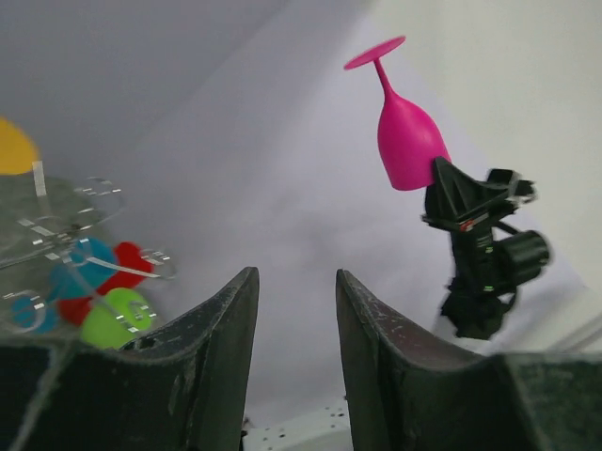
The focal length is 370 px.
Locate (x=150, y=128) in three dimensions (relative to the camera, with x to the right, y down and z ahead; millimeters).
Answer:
(-402, -267, 979)

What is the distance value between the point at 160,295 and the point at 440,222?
769 mm

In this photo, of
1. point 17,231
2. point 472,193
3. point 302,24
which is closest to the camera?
point 472,193

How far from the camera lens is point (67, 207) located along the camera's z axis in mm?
899

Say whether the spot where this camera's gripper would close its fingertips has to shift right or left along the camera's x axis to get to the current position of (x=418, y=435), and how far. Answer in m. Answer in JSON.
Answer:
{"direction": "right", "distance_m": 0.017}

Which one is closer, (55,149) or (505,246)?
(505,246)

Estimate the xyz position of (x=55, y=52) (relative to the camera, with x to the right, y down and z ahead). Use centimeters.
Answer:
(-46.6, -33.5, 69.0)

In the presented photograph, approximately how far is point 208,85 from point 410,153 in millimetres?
701

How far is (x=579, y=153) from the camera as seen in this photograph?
0.818 meters

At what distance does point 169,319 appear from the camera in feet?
3.107

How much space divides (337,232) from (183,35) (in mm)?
566

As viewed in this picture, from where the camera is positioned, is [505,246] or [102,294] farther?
[102,294]

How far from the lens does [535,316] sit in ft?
2.728

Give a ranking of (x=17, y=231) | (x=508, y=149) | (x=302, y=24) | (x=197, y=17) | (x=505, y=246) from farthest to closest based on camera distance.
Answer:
(x=302, y=24), (x=508, y=149), (x=197, y=17), (x=17, y=231), (x=505, y=246)

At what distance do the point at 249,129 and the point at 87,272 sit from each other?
52.4 cm

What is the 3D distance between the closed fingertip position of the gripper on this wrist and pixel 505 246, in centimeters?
44.5

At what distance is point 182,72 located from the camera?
2.918ft

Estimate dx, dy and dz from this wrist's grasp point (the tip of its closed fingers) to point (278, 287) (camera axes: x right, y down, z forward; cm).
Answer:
(-5.4, 12.8, 76.4)

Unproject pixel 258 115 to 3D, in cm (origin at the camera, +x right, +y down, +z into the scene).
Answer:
(-10.7, -28.7, 93.4)

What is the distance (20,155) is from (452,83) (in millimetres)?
860

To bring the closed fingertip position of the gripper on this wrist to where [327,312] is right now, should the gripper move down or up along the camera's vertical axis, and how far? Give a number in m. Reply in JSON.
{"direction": "down", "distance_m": 0.186}

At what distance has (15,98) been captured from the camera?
71.2 centimetres

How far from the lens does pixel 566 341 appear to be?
0.793m

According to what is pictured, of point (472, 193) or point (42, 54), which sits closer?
point (472, 193)

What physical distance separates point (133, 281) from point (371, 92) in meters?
0.676

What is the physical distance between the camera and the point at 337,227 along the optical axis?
89.4cm

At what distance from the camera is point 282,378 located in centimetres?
90.7
